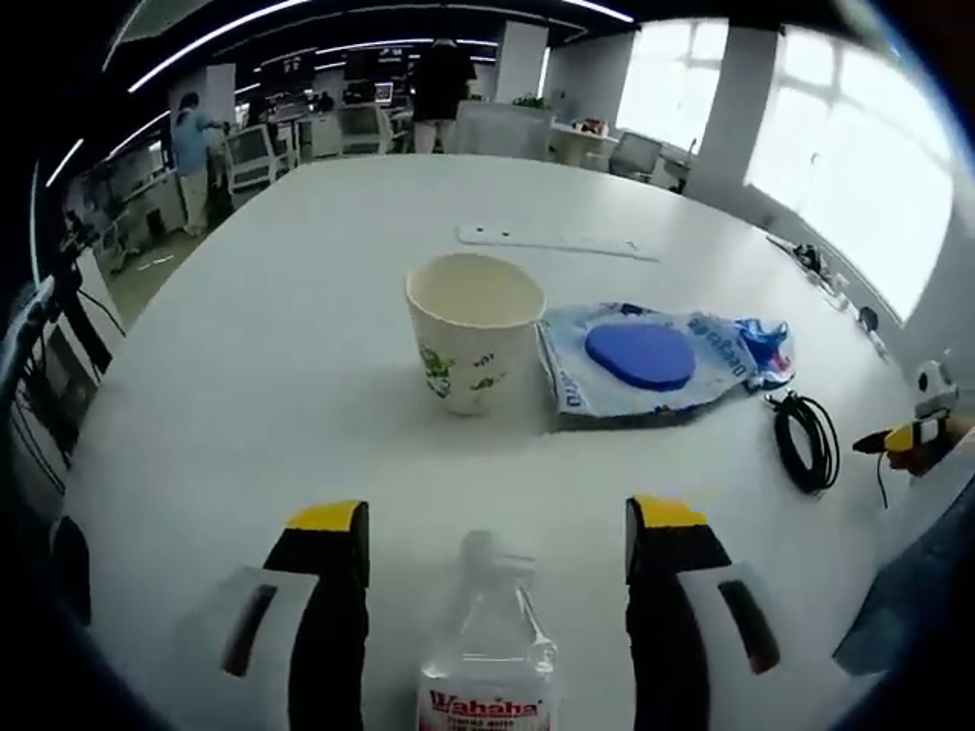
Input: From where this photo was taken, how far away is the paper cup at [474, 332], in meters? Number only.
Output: 0.145
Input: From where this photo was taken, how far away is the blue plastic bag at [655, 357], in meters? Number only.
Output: 0.243
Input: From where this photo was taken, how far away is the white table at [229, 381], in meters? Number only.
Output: 0.189
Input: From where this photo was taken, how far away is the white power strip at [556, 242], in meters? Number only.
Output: 0.400
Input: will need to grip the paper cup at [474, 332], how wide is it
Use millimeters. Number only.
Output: 62
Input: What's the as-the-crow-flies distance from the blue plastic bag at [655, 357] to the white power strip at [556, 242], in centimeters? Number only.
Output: 22.5
